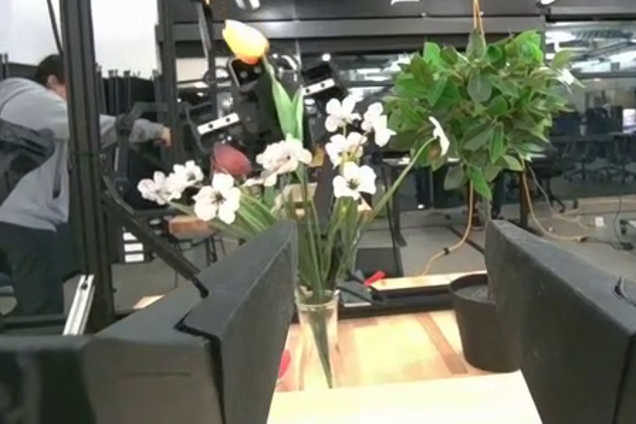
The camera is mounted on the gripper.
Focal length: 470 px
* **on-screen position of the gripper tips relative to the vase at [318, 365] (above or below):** above
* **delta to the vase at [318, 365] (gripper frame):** left 53 mm, down 305 mm and forward 278 mm
